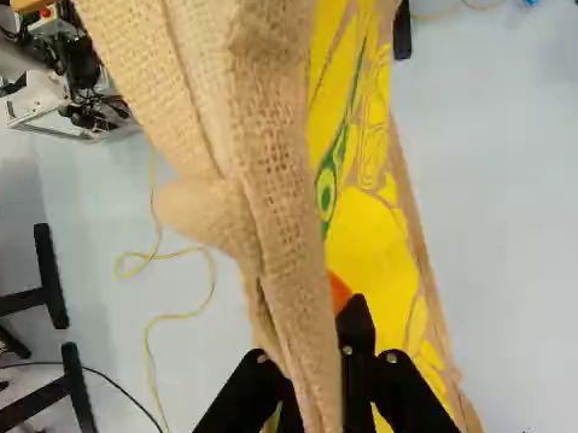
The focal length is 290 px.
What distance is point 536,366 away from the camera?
1017 millimetres

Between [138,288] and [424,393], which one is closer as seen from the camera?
[424,393]

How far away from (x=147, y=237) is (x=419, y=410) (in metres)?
1.61

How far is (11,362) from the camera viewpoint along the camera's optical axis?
72.11 inches

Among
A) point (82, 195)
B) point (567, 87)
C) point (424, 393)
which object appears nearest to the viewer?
point (424, 393)

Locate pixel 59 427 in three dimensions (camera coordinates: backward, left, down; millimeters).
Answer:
(-1753, 1365, 1263)

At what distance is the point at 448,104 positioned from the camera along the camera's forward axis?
3.620 feet

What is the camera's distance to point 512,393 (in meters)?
1.04

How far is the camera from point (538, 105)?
1.01 meters

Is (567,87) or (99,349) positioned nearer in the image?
(567,87)

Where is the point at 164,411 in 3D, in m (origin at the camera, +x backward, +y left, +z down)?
(-1.528, 0.655, 1.039)

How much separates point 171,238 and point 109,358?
796 mm

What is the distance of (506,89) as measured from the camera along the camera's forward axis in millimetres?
1041

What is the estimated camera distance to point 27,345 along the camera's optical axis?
1.80 metres

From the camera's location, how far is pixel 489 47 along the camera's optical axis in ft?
3.46

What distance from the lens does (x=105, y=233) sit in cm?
159.7

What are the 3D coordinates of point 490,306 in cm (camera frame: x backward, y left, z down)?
(-106.7, -83.0, 37.5)

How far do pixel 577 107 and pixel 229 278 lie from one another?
1.60 meters

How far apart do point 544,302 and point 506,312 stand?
15.3 cm

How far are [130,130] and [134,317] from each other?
0.95 meters

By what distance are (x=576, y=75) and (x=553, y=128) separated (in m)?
0.21

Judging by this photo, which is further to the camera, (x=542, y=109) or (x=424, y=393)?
(x=542, y=109)

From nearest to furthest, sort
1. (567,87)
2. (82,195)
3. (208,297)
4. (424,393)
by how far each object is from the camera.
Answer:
1. (424,393)
2. (567,87)
3. (208,297)
4. (82,195)
